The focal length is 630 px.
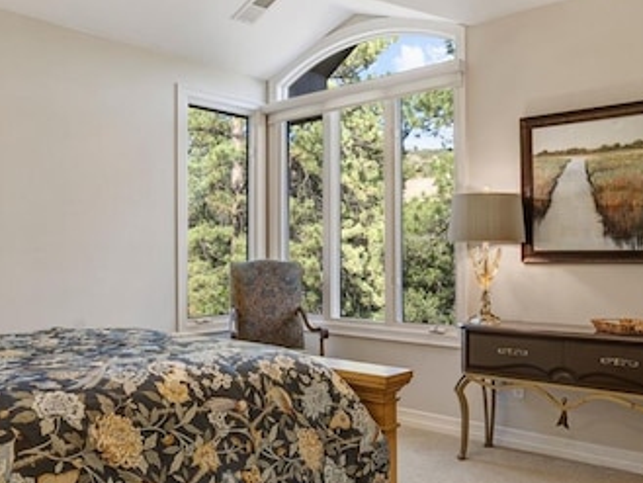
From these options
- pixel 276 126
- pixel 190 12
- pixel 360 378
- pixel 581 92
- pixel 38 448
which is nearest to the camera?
pixel 38 448

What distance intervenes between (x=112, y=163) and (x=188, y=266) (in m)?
0.93

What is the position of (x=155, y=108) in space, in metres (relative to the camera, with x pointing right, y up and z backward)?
(-1.16, 0.93, -4.59)

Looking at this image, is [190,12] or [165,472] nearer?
[165,472]

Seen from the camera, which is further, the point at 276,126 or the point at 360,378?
the point at 276,126

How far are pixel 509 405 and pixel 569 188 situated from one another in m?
1.36

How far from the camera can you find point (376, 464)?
2.17m

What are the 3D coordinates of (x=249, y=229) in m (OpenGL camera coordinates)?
(-0.59, 0.09, -5.26)

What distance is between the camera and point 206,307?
16.1ft

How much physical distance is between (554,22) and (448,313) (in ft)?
6.24

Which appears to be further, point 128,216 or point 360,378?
point 128,216

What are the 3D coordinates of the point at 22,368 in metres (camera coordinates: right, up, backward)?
(-0.91, -0.39, -1.96)

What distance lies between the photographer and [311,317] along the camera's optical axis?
5.02 meters

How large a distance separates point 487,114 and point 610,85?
757 mm

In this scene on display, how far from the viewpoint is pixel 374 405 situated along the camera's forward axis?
2255mm

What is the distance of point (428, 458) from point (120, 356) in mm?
2061

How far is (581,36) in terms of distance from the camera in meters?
3.55

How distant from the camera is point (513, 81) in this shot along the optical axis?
12.6ft

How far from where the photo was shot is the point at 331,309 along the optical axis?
16.0 ft

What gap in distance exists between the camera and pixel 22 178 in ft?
12.8

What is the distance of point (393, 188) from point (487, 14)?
4.18ft

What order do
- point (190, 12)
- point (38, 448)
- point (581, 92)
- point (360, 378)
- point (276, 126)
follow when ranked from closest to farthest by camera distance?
point (38, 448)
point (360, 378)
point (581, 92)
point (190, 12)
point (276, 126)

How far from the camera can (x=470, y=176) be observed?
4.01 m
